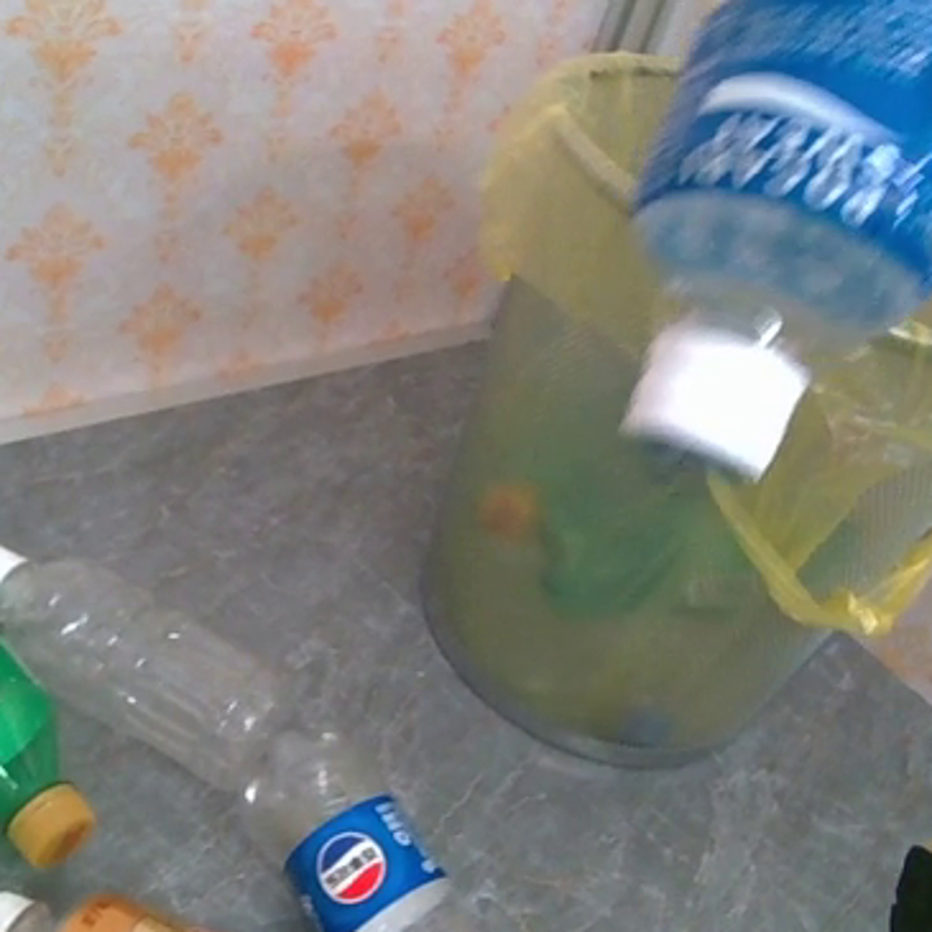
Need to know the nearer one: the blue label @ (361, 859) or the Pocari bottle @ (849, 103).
The Pocari bottle.
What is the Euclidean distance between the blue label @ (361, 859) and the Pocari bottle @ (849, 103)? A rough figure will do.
31 centimetres.
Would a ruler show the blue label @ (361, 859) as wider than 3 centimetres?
Yes.
